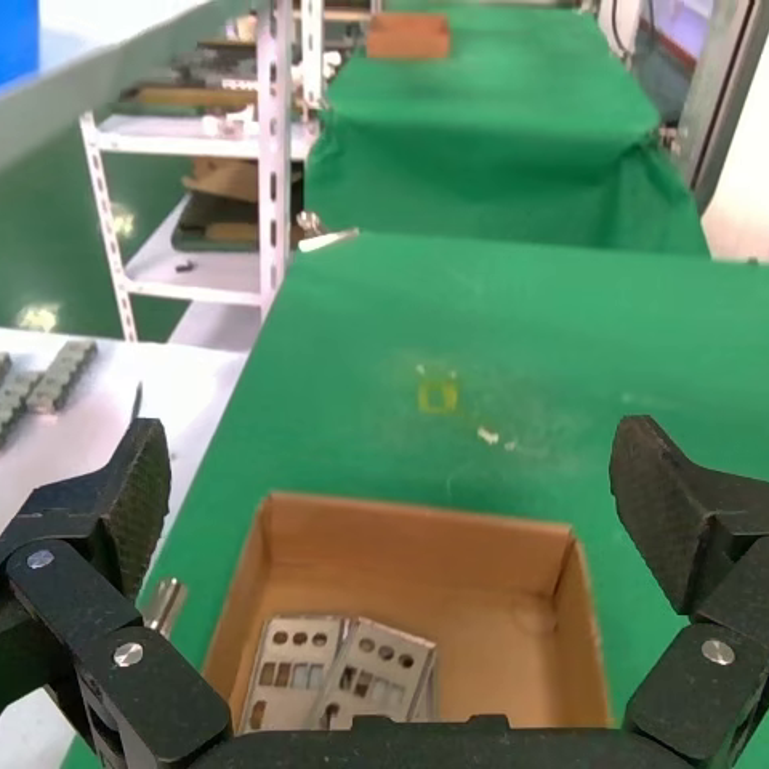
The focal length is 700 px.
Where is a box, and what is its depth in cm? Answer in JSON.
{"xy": [467, 577], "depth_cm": 40.9}
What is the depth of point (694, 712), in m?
0.074
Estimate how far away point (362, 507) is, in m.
0.394
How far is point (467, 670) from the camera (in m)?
0.372
